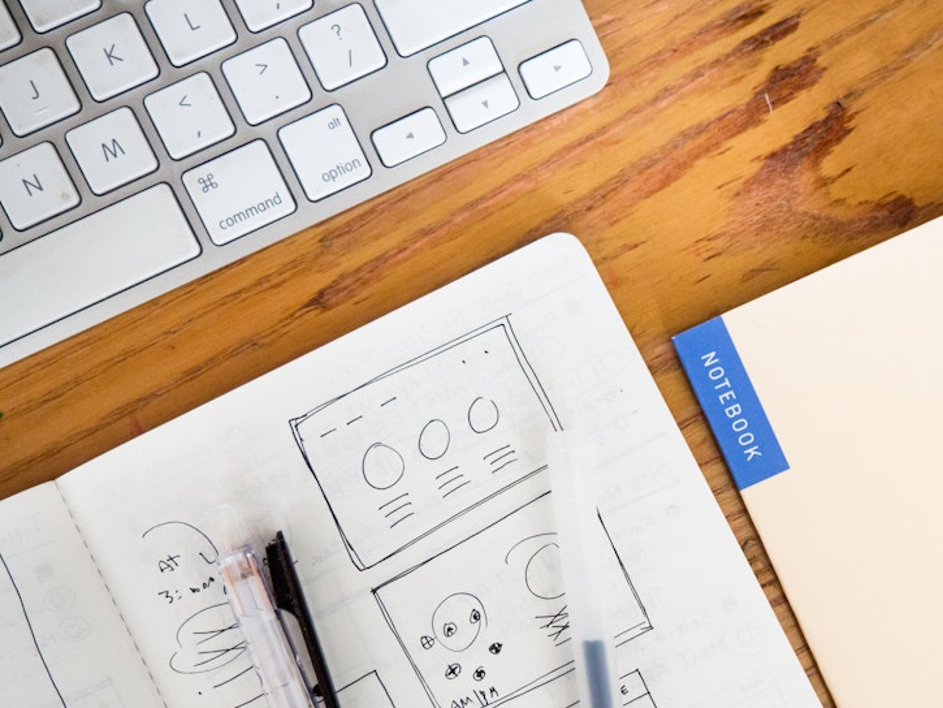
the command key @ 238,191 depth (from camera): 246 millimeters
depth at the arrow key @ 464,67: 247 millimeters
the pen cap @ 579,535 observed depth: 251 millimeters
real distance the arrow key @ 464,67 to the pen clip @ 299,612: 121 millimeters
